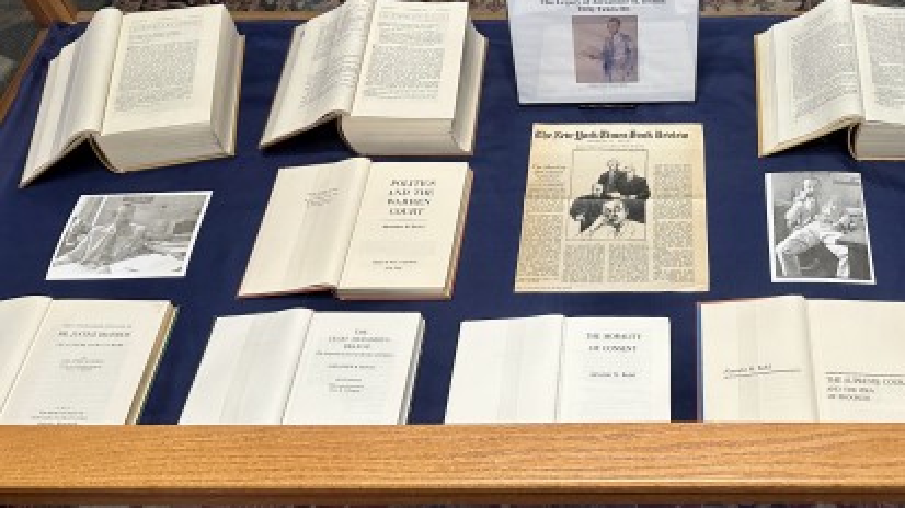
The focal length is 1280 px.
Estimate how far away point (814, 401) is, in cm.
157.9
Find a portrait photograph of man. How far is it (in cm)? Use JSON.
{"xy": [128, 237], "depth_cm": 180.0}
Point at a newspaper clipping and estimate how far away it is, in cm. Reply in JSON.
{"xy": [614, 209], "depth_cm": 180.1}
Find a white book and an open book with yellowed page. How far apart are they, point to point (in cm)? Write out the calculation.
White book: at (307, 368), depth ≈ 163.1 cm
Open book with yellowed page: at (143, 90), depth ≈ 186.4 cm
Gap across the image ≈ 48.1 cm
Depth gap = 186.4 - 163.1 = 23.3 cm
Distance = √(gap across the image² + depth gap²) = √(48.1² + 23.3²) = 53.4 cm
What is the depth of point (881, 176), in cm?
181.4
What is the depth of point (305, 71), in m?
1.920
